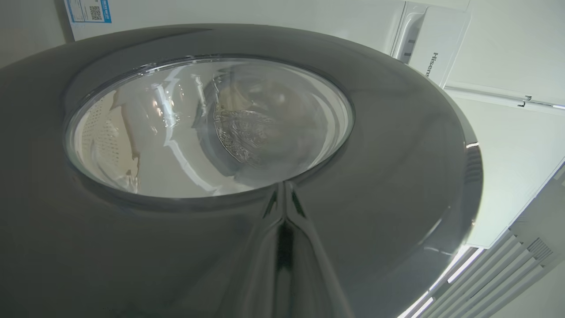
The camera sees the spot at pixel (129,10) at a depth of 16.7 in.
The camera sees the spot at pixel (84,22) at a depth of 17.3 in.
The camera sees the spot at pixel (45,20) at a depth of 16.7 in.
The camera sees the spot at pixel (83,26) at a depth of 17.5 in.
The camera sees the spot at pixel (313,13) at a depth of 15.5 in.
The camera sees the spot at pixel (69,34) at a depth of 17.9 in.
